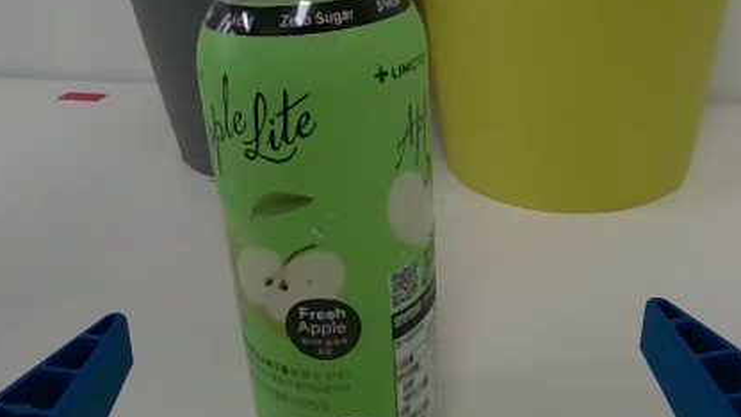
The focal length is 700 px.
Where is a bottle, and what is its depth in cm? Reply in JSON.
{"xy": [314, 89], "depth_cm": 16.5}
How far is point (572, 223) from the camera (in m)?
0.385
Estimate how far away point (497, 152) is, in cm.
39.6
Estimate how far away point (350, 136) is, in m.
0.171
